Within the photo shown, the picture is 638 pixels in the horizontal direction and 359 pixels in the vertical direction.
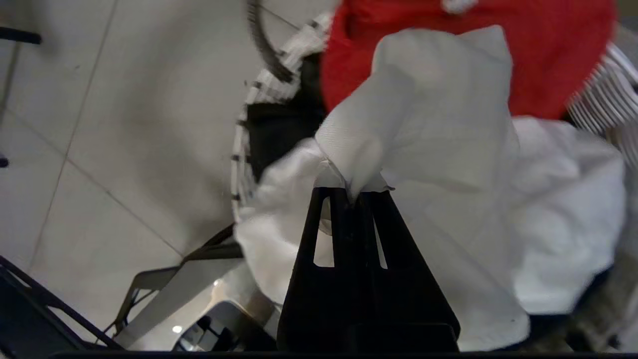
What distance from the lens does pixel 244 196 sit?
352 millimetres

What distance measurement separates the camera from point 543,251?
214mm

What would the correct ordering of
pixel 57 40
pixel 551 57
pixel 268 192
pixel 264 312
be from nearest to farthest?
pixel 551 57, pixel 268 192, pixel 264 312, pixel 57 40

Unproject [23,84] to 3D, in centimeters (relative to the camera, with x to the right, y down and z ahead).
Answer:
(-82.7, -26.7, 90.2)

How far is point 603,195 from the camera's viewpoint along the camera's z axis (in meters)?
0.223

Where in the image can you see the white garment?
(438, 125)

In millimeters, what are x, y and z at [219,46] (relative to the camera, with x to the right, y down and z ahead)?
(-215, -284, 691)

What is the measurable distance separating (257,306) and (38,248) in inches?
38.40

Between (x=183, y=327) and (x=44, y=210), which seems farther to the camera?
(x=44, y=210)

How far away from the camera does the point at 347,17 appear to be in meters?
0.270

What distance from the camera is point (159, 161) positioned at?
798 millimetres

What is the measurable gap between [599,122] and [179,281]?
21.89 inches

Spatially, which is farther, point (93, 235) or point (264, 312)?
point (93, 235)

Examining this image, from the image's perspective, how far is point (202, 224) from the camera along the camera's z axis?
79.6 centimetres

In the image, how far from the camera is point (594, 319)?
25.2 cm

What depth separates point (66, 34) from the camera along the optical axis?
2.685 ft

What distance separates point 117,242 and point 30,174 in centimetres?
36.1

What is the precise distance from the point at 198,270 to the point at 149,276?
13.2 cm
